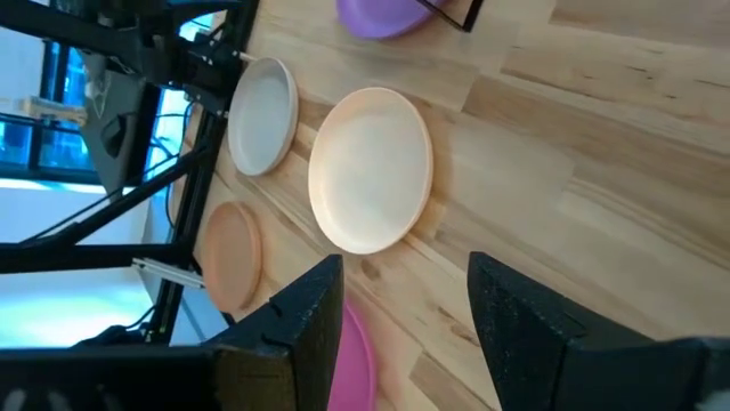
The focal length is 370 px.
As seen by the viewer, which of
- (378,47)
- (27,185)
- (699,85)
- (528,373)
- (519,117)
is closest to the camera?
(528,373)

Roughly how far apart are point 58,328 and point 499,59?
355.7cm

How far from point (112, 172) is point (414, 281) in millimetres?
969

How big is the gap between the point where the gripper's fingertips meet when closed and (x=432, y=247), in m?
0.270

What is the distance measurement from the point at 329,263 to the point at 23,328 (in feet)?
11.863

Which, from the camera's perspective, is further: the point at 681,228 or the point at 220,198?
the point at 220,198

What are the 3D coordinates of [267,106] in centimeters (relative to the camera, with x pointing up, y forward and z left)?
(16.0, 59.7, 16.9)

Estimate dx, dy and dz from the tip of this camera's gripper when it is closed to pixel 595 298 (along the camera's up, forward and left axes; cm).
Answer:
(-5.1, 16.5, -15.7)

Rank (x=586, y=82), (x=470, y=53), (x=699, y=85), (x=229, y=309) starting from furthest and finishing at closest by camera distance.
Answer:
(x=229, y=309), (x=470, y=53), (x=586, y=82), (x=699, y=85)

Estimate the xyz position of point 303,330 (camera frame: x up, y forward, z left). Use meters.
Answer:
(-0.021, 0.063, 0.012)

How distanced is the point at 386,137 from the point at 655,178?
0.830 feet

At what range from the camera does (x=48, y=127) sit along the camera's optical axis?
3025 mm

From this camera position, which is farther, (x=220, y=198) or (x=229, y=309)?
(x=220, y=198)

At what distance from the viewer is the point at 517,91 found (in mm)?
323

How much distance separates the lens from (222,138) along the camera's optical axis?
710 mm

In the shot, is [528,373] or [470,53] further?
[470,53]

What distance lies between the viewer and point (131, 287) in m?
3.257

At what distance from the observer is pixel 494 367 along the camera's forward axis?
0.287 feet

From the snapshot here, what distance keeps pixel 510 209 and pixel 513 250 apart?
0.117ft

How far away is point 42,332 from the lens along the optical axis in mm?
2635

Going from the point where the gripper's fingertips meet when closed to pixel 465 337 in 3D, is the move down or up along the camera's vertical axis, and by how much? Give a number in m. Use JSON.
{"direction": "down", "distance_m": 0.104}

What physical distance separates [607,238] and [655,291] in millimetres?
45

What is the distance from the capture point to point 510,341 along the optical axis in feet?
0.259

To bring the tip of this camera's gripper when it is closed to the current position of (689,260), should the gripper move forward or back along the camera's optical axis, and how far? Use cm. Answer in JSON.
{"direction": "forward", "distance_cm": 13.0}

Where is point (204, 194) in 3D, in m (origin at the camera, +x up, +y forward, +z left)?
(0.023, 0.739, 0.335)

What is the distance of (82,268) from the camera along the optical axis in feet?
2.123

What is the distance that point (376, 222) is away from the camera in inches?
16.70
